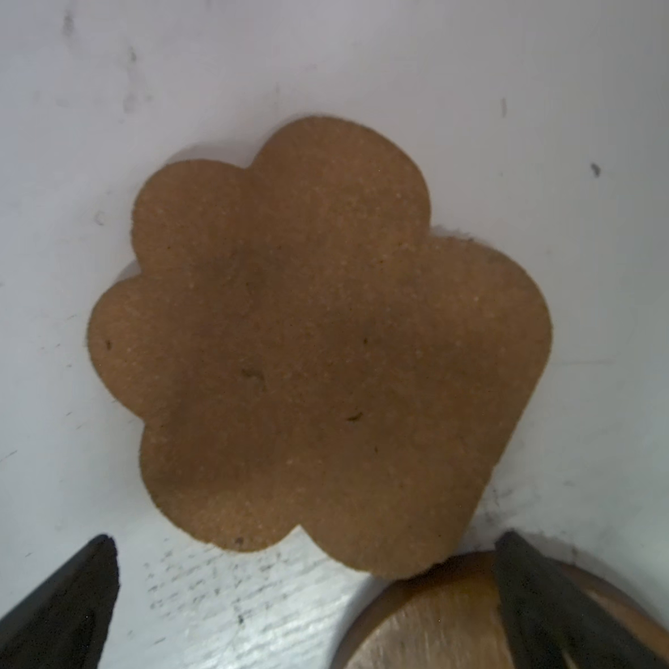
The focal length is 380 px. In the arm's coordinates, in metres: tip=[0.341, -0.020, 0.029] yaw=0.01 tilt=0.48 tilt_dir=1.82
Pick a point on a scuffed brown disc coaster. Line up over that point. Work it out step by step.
Scuffed brown disc coaster: at (430, 631)
Spot straight below the gripper: (312, 529)
Gap right in the picture ≈ 0.032 m
Gap up in the picture ≈ -0.022 m
Picture right, in the arm's axes = (cos(yaw), sin(yaw)) = (cos(0.01), sin(0.01)) = (1.000, 0.010)
Picture up, in the arm's axes = (-sin(yaw), cos(yaw)) = (-0.010, 1.000)
Move = gap right × picture right + gap up × picture up = 0.032 × (1.000, 0.010) + (-0.022) × (-0.010, 1.000) = (0.032, -0.022) m
Target = tip + move = (0.341, -0.020) + (0.032, -0.022) = (0.373, -0.042) m
Length of the move = √(0.032² + (-0.022)²) = 0.039 m
Already lined up (within 0.02 m)? 0.039 ≥ 0.02, so no
